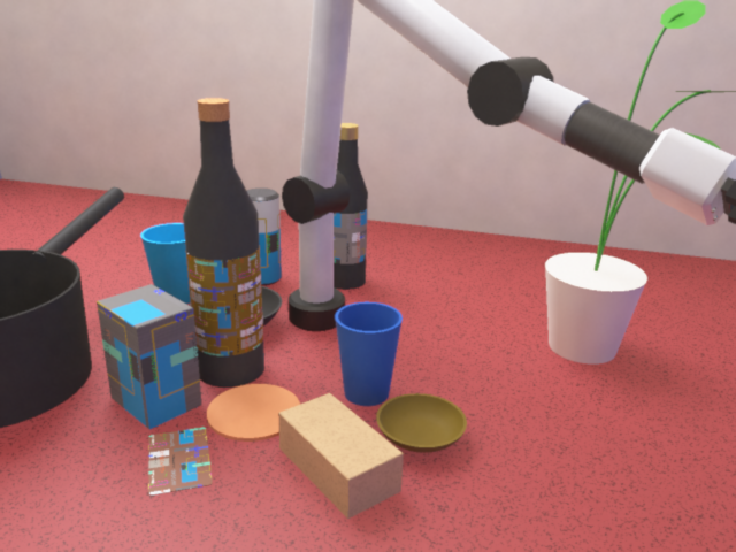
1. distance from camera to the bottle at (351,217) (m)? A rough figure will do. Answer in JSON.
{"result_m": 0.93}
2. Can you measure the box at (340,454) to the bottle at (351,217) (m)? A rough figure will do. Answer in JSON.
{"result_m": 0.43}
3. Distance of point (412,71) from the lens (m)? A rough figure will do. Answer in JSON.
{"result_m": 1.14}
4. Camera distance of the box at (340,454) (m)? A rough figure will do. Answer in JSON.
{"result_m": 0.57}
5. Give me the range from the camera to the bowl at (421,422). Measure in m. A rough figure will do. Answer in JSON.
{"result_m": 0.68}
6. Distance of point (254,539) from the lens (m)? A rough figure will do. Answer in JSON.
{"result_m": 0.54}
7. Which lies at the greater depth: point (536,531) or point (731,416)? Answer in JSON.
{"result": "point (731,416)"}
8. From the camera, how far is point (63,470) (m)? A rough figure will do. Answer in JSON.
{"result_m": 0.61}
